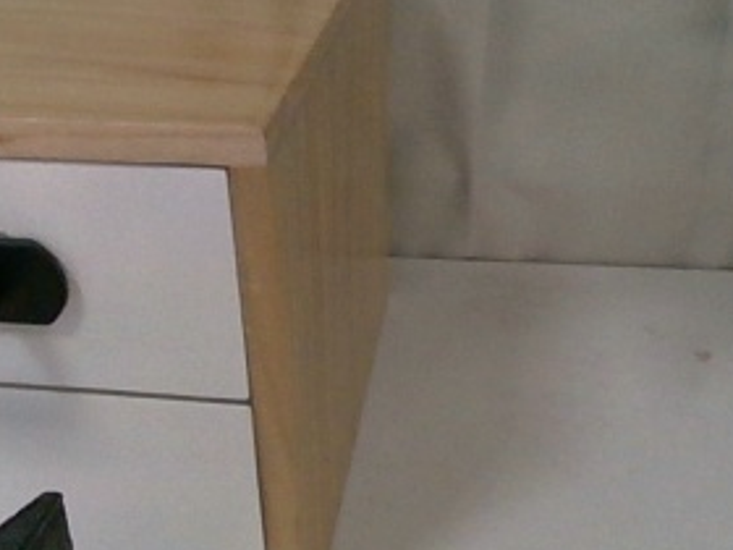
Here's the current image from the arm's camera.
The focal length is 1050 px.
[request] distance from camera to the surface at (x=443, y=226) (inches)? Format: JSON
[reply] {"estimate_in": 24.6}
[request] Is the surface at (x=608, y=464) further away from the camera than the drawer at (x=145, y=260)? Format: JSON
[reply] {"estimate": true}
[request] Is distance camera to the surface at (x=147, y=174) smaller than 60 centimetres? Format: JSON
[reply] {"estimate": true}
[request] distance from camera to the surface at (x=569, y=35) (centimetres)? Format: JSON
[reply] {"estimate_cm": 55.2}
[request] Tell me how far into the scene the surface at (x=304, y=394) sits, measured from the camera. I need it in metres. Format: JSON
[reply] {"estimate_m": 0.349}
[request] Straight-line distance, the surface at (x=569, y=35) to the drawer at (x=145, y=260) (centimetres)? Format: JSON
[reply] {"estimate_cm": 32.6}
